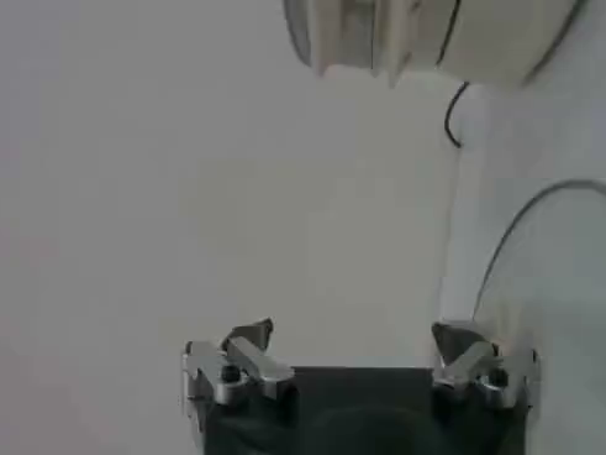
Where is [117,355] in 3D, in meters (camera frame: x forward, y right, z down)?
(0.641, -0.281, 0.195)

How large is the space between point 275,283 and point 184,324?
0.154 m

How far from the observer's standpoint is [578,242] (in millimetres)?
241

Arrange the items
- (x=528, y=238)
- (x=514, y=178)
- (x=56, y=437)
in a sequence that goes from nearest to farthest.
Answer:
(x=528, y=238), (x=514, y=178), (x=56, y=437)

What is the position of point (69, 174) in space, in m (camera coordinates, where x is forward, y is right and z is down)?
(0.679, -0.372, -0.084)

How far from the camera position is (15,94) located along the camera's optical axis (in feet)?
2.298

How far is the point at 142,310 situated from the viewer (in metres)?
0.647

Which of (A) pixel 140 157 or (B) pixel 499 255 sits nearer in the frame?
(B) pixel 499 255

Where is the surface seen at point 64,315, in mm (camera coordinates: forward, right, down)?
(649, -363, 135)

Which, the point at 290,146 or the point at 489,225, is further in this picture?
the point at 290,146

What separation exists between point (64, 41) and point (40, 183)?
253 millimetres

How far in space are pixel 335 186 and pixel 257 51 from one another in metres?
0.278

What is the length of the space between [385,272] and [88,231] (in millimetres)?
471

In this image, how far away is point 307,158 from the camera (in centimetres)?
66.6

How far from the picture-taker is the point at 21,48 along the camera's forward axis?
71.7 cm

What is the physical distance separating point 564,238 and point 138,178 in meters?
0.612

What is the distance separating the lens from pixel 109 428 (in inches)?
24.80

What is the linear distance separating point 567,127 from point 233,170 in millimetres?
497

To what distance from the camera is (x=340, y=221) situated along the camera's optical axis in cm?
64.1

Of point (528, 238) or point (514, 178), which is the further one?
point (514, 178)

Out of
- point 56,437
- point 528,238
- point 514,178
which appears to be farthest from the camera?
point 56,437

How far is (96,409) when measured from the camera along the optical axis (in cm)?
63.3

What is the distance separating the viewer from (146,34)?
73.0 centimetres
